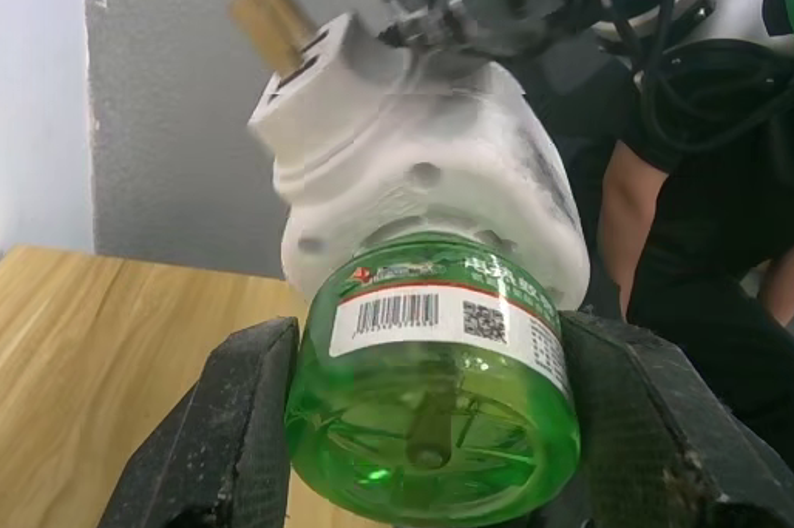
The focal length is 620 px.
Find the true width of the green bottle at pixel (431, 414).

About 1.4 in

